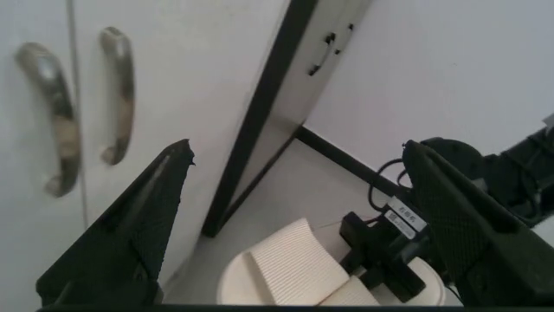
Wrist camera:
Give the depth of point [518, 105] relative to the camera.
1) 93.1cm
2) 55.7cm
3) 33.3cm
1)
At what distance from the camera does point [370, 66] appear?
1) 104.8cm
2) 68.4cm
1)
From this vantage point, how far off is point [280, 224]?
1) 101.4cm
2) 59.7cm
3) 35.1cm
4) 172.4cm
1)
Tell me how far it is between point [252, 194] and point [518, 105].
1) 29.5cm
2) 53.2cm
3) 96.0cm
3)
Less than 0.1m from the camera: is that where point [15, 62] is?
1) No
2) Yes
1)
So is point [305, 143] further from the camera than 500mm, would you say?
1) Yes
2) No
1)
